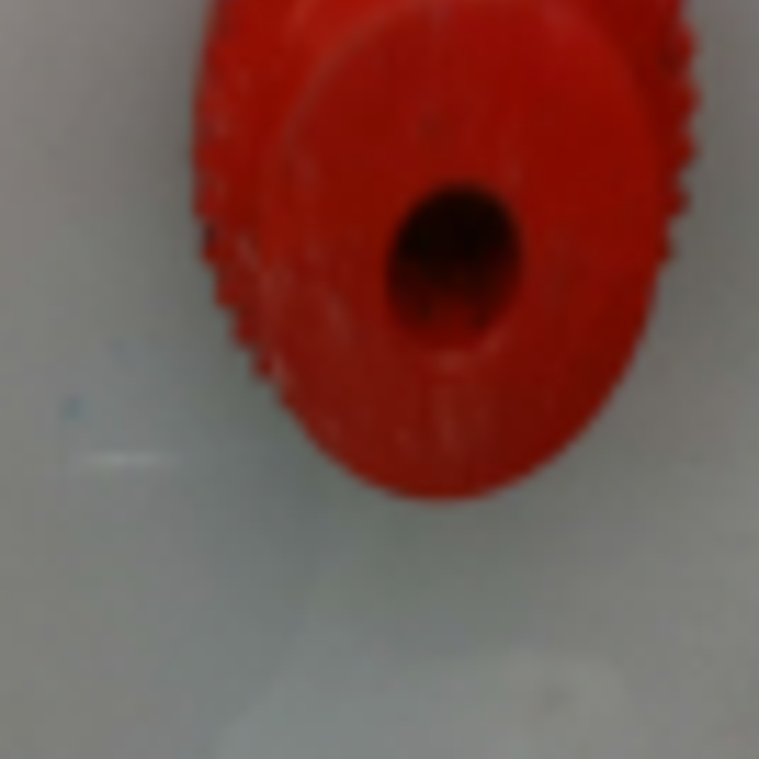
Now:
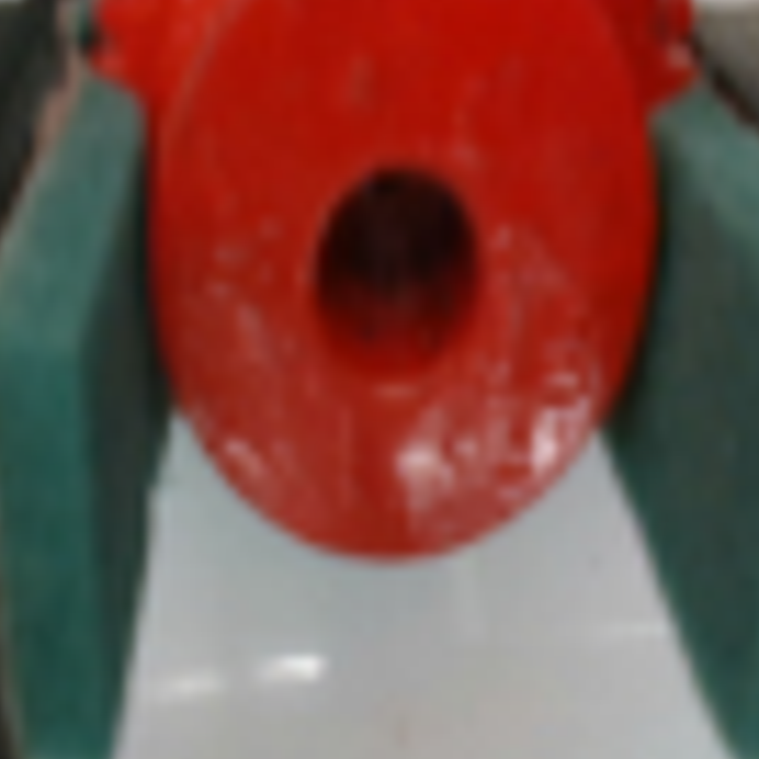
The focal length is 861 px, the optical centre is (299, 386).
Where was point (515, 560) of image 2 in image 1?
[322, 751]
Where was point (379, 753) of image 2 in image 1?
out of view
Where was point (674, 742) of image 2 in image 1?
out of view
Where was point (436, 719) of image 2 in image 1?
out of view
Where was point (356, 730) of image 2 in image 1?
out of view
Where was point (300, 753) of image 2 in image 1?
out of view
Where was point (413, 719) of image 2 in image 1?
out of view
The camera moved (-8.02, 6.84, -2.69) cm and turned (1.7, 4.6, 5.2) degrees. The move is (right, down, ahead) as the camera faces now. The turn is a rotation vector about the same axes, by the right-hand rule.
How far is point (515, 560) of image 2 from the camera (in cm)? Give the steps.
In image 1: (322, 751)
Lens distortion: too large to triangulate
Depth ≈ 29.9 cm
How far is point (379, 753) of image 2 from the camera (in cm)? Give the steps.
In image 1: out of view, so can't triangulate
Depth ≈ 33.2 cm
